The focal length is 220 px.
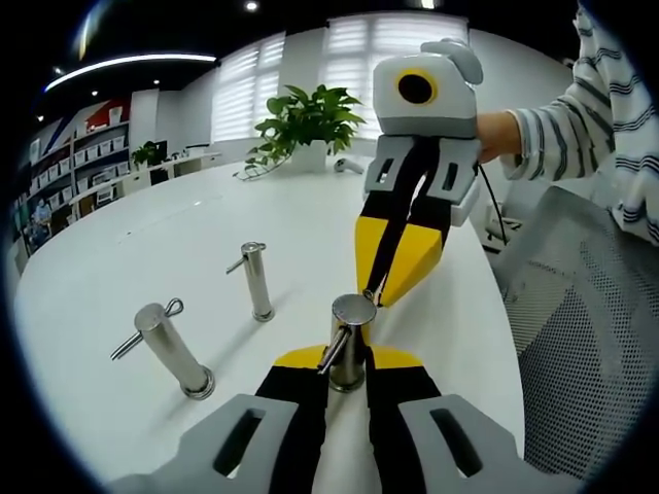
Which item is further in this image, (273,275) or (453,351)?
(273,275)

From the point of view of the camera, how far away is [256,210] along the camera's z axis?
1.255 ft

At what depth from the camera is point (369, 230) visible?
12.7 cm

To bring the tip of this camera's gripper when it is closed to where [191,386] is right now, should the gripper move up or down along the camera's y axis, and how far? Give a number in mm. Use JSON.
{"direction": "down", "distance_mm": 22}

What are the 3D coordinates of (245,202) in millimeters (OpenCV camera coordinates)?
(-211, -106, 426)

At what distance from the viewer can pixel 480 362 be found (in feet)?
0.432

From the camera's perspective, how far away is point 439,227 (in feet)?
0.368

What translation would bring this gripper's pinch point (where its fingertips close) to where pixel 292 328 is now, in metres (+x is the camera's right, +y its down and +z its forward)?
(-0.043, 0.001, 0.042)

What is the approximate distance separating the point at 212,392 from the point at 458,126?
0.792 feet

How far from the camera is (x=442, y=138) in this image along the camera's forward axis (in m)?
0.137

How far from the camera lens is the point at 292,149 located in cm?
68.8

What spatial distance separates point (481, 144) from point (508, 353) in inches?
6.82

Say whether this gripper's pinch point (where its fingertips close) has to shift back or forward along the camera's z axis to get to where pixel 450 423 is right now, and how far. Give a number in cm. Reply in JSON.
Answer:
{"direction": "back", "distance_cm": 7.1}

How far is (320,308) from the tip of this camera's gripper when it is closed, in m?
0.071

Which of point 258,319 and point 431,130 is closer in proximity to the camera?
point 431,130

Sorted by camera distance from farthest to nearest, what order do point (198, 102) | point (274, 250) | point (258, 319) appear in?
point (198, 102) → point (274, 250) → point (258, 319)

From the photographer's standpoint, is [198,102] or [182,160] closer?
[182,160]

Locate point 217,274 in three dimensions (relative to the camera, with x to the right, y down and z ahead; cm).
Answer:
(-13.5, 2.4, 20.5)

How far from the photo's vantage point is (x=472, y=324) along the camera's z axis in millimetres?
170

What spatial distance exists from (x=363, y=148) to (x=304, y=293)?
235.8 cm

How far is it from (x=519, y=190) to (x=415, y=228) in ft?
7.703

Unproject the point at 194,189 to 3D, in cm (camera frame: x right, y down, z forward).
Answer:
(-45.2, -18.6, 52.7)

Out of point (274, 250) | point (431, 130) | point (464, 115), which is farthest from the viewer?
point (274, 250)

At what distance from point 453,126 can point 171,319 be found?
27.1 cm

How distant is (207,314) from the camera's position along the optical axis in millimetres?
155

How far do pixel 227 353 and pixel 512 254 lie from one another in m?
0.347

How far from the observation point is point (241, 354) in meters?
0.129
